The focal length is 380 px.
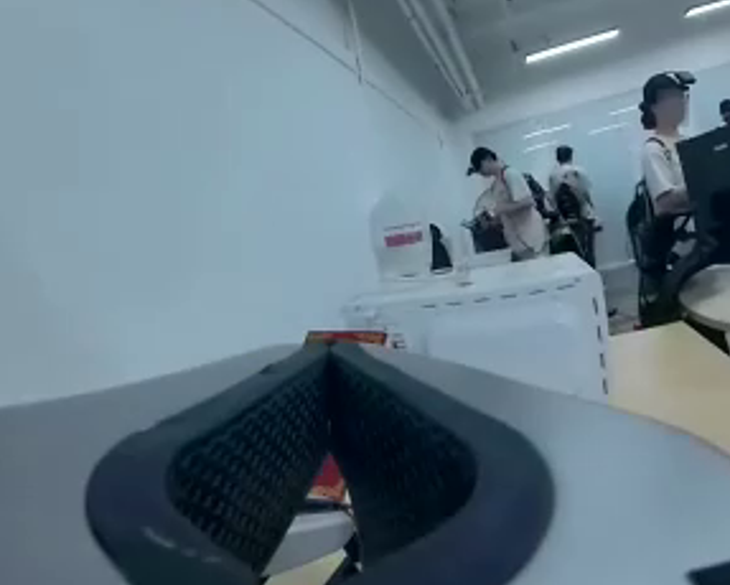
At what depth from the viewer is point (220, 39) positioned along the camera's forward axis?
40.09 inches

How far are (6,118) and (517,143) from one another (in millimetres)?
5806

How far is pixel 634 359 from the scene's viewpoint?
0.819 meters

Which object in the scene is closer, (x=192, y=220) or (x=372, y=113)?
(x=192, y=220)

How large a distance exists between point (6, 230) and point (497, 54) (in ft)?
19.964

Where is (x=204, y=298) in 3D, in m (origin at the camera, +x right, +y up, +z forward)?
(-0.415, -0.032, 0.985)

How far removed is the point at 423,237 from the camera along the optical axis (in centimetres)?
198.4

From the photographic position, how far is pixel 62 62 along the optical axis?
22.29 inches

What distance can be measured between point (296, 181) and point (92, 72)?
86.0 centimetres

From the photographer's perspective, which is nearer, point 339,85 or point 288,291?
point 288,291

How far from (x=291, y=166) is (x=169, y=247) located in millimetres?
670

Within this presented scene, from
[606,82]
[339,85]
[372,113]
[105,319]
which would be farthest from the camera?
[606,82]

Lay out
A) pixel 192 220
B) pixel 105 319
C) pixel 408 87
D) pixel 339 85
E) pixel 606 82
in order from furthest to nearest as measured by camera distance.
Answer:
1. pixel 606 82
2. pixel 408 87
3. pixel 339 85
4. pixel 192 220
5. pixel 105 319

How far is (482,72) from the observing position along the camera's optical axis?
195.91 inches

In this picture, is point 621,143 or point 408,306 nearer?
point 408,306

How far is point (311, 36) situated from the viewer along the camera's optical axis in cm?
160.3

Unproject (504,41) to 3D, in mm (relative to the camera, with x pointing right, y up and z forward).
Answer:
(2163, 3470, 4630)

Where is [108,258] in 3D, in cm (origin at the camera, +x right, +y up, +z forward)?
(-54.1, 4.1, 72.8)

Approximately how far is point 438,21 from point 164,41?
9.186ft

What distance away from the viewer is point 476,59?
493.7cm

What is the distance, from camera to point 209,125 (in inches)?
39.15

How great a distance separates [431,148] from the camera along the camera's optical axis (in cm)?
379.0

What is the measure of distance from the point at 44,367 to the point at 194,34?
98.5cm
